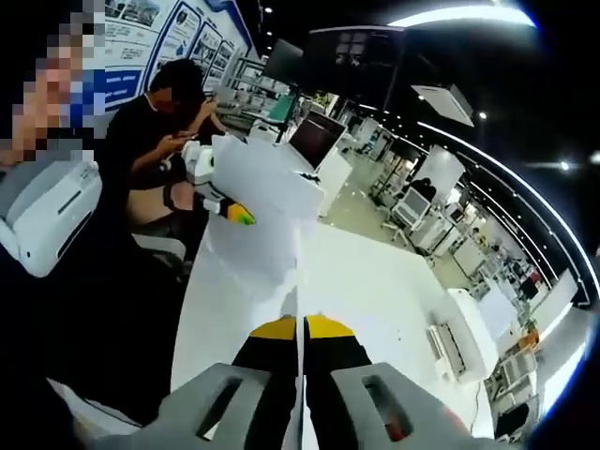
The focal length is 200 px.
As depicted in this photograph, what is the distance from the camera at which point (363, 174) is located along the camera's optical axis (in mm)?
5588

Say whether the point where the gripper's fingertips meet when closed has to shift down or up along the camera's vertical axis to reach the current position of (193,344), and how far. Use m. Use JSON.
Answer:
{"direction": "down", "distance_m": 0.156}

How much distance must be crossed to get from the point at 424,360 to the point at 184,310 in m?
0.69

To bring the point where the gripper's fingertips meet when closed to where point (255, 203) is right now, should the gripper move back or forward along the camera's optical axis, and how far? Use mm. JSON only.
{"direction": "forward", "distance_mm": 148}

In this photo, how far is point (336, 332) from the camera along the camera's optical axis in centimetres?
8.9

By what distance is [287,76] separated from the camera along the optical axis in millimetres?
1174

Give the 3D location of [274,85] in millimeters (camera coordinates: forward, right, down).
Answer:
(3668, -601, -3264)

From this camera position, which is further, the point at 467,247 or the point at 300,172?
the point at 467,247

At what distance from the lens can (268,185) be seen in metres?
0.25

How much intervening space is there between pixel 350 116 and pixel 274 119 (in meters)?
4.63

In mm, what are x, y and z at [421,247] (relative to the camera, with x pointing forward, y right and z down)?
(3159, 2240, 361)

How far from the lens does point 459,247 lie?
4.07 metres

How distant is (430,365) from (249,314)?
60.2 centimetres

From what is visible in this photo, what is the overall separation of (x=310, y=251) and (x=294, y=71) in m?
1.37

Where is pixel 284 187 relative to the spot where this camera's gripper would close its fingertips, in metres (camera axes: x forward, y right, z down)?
(0.113, -0.031, -0.106)

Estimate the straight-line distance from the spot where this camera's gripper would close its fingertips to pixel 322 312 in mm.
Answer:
375

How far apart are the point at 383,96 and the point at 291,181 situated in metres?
0.54

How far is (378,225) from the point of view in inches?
130.01

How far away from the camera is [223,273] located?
0.43 meters

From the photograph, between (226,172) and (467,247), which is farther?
(467,247)

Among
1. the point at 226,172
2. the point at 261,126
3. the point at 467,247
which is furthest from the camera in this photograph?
the point at 467,247

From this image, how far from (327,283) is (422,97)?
370.8 cm

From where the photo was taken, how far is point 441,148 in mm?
4661

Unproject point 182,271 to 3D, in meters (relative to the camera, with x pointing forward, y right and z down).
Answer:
(0.477, -0.333, 0.124)

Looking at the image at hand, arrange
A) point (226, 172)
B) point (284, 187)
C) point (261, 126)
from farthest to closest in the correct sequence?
point (261, 126)
point (226, 172)
point (284, 187)

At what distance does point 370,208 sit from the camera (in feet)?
12.50

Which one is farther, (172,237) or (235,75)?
(235,75)
